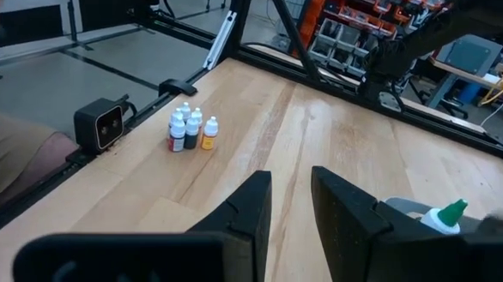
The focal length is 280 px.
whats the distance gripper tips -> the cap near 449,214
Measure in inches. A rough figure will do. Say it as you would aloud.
eight inches
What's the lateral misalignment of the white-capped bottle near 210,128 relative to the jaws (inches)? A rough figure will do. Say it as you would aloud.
left by three inches
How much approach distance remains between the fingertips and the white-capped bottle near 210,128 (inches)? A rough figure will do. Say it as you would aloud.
ten inches
